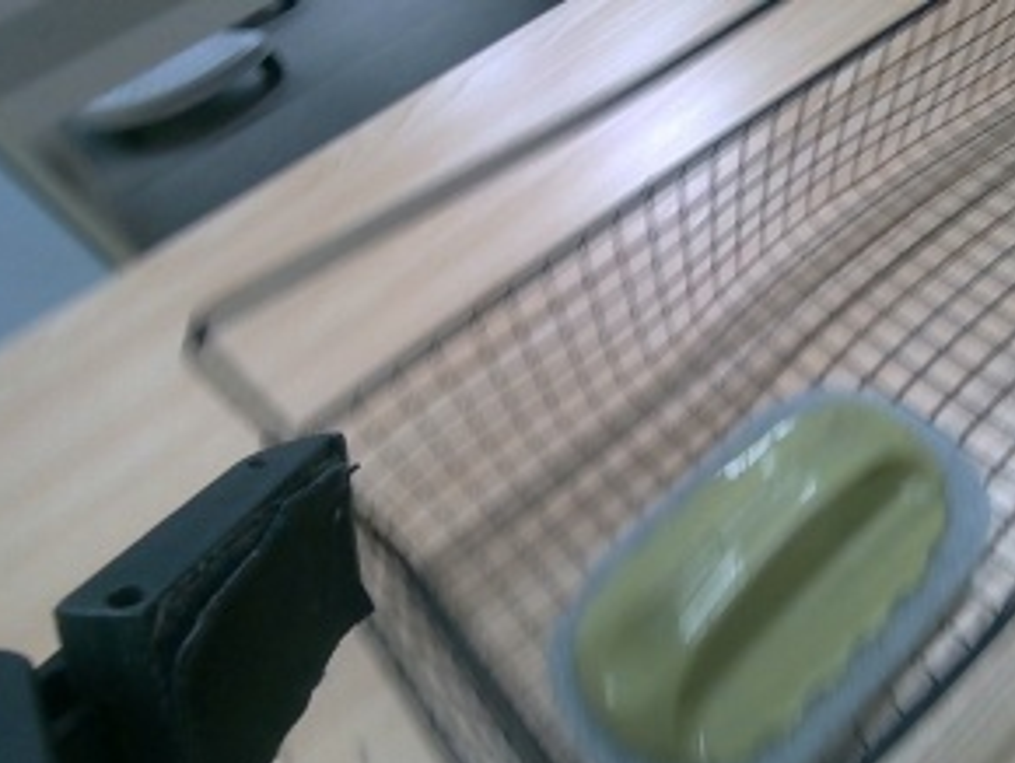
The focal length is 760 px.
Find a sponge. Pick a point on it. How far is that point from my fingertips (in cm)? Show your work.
Where the fingertips would meet: pixel (677, 470), depth ≈ 11.4 cm
Sponge: pixel (775, 586), depth ≈ 18.8 cm
Forward = object depth - fingertip depth = 18.8 - 11.4 = 7.4 cm
Right of the fingertips ≈ 3.0 cm
Down from the fingertips ≈ 3.3 cm
Total distance = sqrt(forward^2 + right^2 + down^2) = sqrt(7.4^2 + 3.0^2 + 3.3^2) = 8.6 cm
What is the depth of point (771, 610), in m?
0.189
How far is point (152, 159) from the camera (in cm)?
164.0
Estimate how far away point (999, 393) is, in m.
0.250
